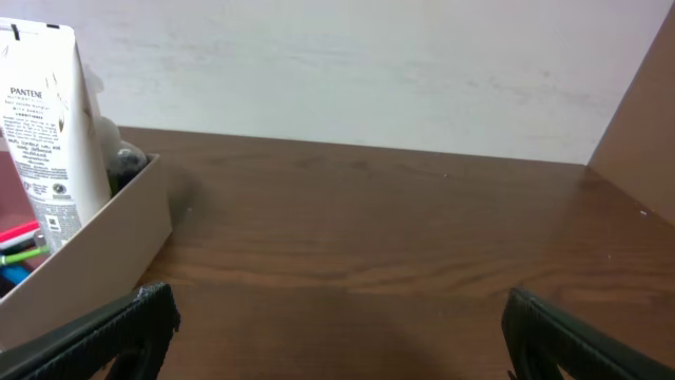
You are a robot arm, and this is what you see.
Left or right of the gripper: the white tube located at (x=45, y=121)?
left
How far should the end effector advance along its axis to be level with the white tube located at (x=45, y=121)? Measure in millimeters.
138
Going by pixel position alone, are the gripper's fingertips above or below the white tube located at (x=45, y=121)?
below
